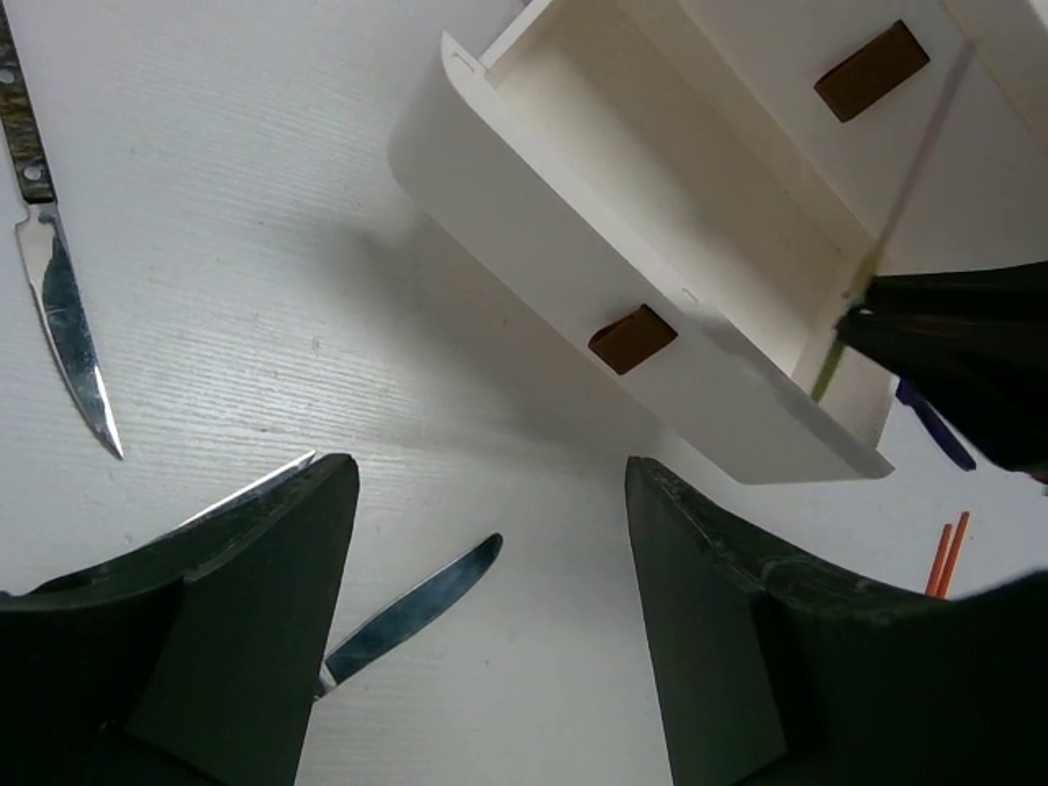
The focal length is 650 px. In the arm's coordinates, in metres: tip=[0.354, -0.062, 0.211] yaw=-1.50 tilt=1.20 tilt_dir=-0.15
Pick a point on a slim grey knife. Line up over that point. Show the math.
Slim grey knife: at (41, 238)
Spot straight below the gripper: (311, 521)
Gap right in the image ≈ -0.130 m
Gap up in the image ≈ 0.121 m
Image right, in the arm's axes = (cos(yaw), sin(yaw)) = (cos(-1.50), sin(-1.50)) = (0.071, -0.997)
Image up, in the arm's axes = (-sin(yaw), cos(yaw)) = (0.997, 0.071)
Move = gap right × image right + gap up × image up = -0.130 × (0.071, -0.997) + 0.121 × (0.997, 0.071) = (0.111, 0.138) m
Goal = tip + move = (0.354, -0.062) + (0.111, 0.138) = (0.465, 0.076) m
Length of the move = √(0.111² + 0.138²) = 0.177 m
Already lined up (within 0.02 m)? 0.177 ≥ 0.02, so no
